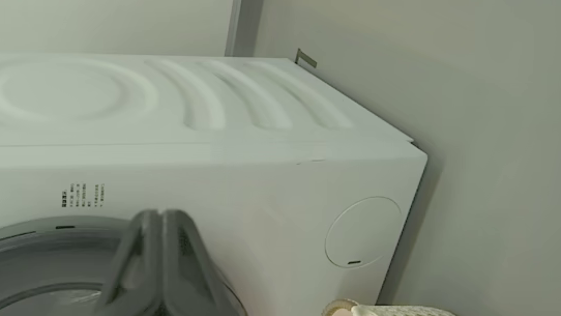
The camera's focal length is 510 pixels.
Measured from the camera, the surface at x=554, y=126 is 41 centimeters away.
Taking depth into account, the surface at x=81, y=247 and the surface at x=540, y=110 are 36 centimeters apart.
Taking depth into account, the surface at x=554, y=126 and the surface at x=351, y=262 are 21 centimeters apart.
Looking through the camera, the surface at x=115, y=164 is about 39 centimeters away.
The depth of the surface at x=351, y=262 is 53 centimeters.
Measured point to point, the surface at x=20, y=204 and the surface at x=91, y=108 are 13 centimeters apart.
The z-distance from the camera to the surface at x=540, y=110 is 42 centimeters.
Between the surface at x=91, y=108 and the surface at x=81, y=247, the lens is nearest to the surface at x=81, y=247.
